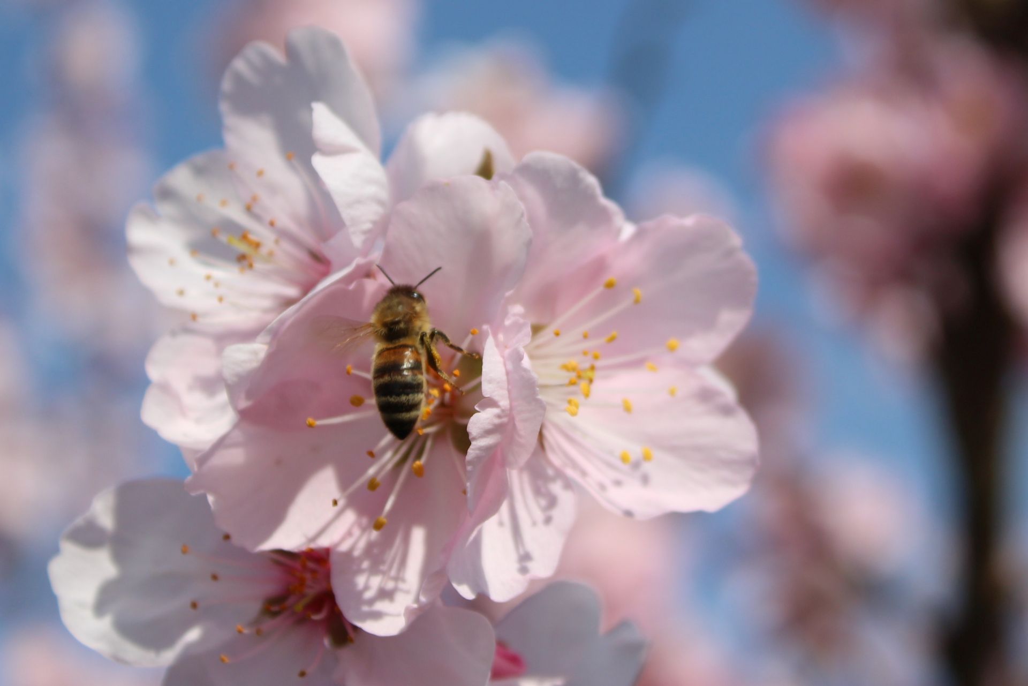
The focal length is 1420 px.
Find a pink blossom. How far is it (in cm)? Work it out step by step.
Pixel: (340, 421)
Edges: (311, 544), (472, 178)
Size in pixels = sqrt((472 - 311)^2 + (544 - 178)^2) = 400 px
Physical size: about 3.1 cm
Distance = focal length * physical size / size in pixels = 1420 * 3.1 / 400 = 11.0 cm
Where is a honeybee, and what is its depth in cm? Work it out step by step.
Pixel: (397, 352)
Edges: (380, 265), (409, 434)
Size in pixels = sqrt((409 - 380)^2 + (434 - 265)^2) = 171 px
Physical size: about 1.4 cm
Distance = focal length * physical size / size in pixels = 1420 * 1.4 / 171 = 11.6 cm
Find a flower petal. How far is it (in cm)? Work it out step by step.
Pixel: (659, 294)
Edges: (542, 333), (754, 268)
Size in pixels = sqrt((754 - 542)^2 + (333 - 268)^2) = 222 px
Physical size: about 1.9 cm
Distance = focal length * physical size / size in pixels = 1420 * 1.9 / 222 = 12.2 cm
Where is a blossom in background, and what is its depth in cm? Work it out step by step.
Pixel: (604, 378)
Edges: (515, 595), (654, 221)
Size in pixels = sqrt((654 - 515)^2 + (595 - 221)^2) = 399 px
Physical size: about 3.3 cm
Distance = focal length * physical size / size in pixels = 1420 * 3.3 / 399 = 11.7 cm
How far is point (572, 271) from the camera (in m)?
0.12
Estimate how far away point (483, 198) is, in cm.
10.8
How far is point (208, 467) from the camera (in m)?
0.10
